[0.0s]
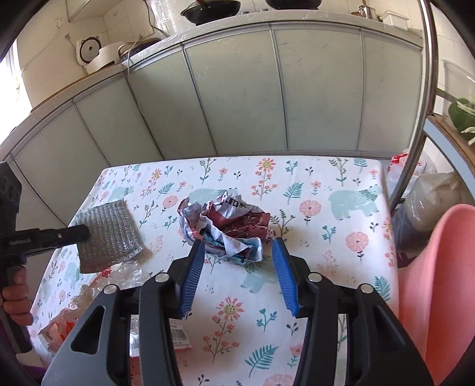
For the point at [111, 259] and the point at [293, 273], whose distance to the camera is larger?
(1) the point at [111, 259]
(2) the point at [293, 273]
1
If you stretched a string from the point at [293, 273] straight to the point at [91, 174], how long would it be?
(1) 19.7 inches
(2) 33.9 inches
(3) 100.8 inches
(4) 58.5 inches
2
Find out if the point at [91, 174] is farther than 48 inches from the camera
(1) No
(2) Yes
1
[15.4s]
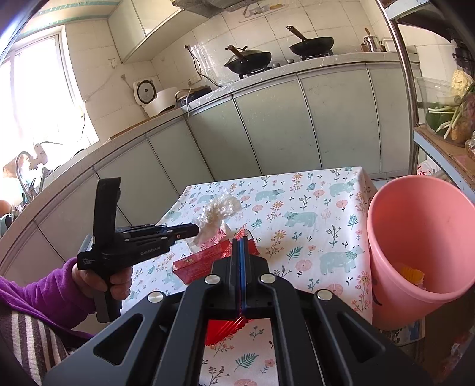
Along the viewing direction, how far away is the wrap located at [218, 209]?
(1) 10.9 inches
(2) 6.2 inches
1
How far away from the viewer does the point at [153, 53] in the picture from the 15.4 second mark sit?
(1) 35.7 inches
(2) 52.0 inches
2
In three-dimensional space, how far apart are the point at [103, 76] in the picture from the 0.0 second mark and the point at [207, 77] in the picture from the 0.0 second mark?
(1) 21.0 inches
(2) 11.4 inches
1
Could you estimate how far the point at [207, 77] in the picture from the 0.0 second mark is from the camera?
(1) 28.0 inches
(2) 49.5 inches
1
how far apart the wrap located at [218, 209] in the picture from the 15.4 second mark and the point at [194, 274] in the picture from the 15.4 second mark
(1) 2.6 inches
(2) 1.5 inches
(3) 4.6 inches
3
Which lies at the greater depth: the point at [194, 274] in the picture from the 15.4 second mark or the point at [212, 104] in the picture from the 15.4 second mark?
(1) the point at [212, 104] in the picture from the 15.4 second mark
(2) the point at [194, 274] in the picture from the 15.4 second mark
1
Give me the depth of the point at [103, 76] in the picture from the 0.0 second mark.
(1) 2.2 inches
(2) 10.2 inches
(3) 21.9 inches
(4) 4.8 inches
3
